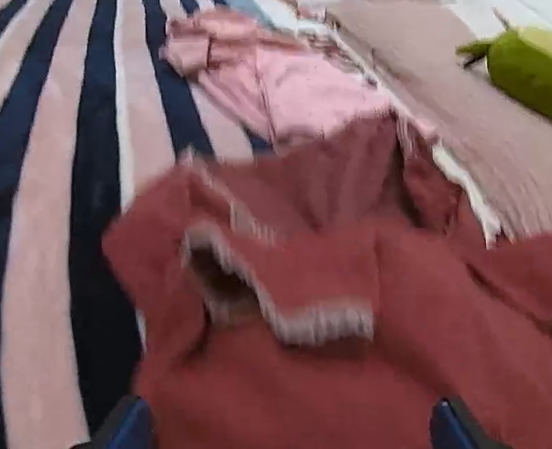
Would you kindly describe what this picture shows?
A slightly blurry close view shows a reddish garment lying on a striped cloth surface, with a pink piece of fabric and a green object further back.
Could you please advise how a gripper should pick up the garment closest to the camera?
Pinch a fabric edge and lift gently.
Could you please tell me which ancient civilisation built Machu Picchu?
The Inca civilisation.
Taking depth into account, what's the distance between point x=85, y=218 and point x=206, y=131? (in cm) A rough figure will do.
15 cm
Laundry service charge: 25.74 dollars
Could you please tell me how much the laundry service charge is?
The laundry service charge is 25.74 dollars.
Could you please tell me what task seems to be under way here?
The gripper seems to be handling or folding clothes.
